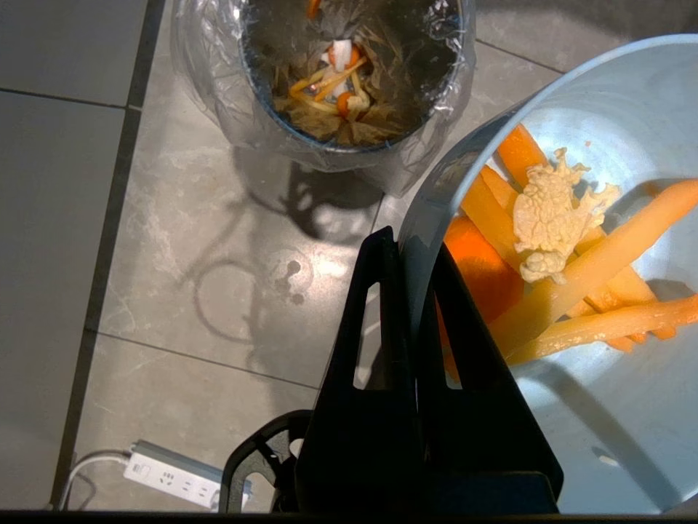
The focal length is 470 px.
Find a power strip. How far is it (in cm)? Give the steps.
Position in the image: (159, 468)
Edge pixels: (168, 492), (182, 456)
Apparent size = sqrt((182 - 168)^2 + (492 - 456)^2) = 39 px
Real size ≈ 6.4 cm
Depth = focal length * real size / apparent size = 470 * 6.4 / 39 = 77.1 cm
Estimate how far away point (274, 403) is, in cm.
80.5
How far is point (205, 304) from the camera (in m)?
0.746
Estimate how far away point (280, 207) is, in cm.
71.3
